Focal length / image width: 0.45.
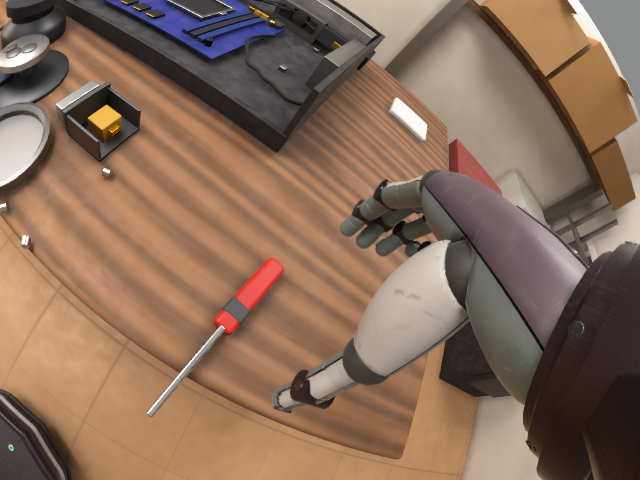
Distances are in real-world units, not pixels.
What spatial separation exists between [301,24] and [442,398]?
2.021m

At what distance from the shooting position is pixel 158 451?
705 mm

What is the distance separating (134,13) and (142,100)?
33.9 centimetres

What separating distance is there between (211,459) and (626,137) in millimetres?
3103

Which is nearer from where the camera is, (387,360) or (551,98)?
(387,360)

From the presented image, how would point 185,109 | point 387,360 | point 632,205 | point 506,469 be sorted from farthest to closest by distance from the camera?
point 632,205
point 506,469
point 185,109
point 387,360

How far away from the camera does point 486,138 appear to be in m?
1.749

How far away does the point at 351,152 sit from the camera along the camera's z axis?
27.48 inches

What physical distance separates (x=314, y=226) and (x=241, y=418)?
856 millimetres

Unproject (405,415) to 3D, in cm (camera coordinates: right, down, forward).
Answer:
(16.6, 34.1, 46.7)

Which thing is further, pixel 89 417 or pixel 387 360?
pixel 89 417

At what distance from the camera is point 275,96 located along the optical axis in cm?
61.4

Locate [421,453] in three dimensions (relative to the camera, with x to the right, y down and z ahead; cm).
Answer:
(57.4, 120.7, 123.4)

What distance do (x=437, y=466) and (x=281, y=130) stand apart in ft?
6.234

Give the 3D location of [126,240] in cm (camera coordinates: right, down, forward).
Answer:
(-27.8, 0.1, 34.6)

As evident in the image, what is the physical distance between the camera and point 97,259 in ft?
1.026

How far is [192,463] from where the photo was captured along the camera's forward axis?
2.446ft

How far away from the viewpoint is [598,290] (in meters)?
0.035

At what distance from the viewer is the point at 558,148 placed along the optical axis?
151.5cm

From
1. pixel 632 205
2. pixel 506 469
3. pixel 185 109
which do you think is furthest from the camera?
pixel 632 205

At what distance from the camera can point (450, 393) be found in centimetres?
152.3

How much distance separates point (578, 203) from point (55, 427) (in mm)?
3280
